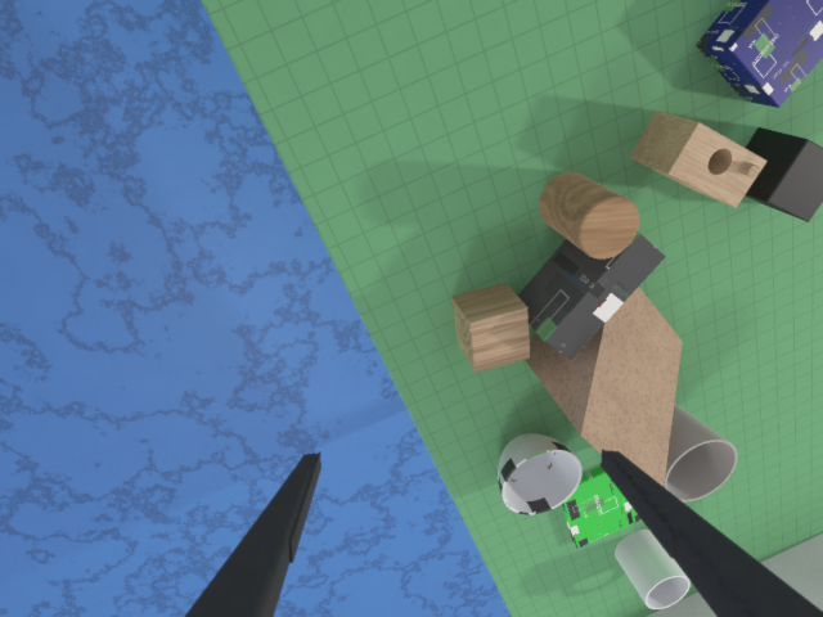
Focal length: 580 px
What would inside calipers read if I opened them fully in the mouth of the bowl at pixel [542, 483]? roughly 0.090 m
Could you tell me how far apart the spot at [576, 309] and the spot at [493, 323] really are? roughly 0.075 m
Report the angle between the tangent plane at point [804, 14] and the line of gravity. roughly 90 deg
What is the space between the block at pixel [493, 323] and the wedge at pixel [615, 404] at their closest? roughly 0.028 m
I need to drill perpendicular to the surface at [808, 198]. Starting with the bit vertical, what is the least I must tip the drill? roughly 0 deg
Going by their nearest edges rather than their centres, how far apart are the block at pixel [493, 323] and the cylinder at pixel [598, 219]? roughly 0.070 m
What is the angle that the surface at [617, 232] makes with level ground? roughly 0 deg
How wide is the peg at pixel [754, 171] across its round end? roughly 0.011 m
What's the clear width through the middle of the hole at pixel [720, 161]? roughly 0.023 m
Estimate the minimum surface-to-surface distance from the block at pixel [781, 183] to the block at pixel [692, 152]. roughly 0.027 m
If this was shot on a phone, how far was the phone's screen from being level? roughly 31 deg
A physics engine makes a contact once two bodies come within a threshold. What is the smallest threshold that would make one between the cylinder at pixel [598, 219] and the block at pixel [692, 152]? roughly 0.044 m
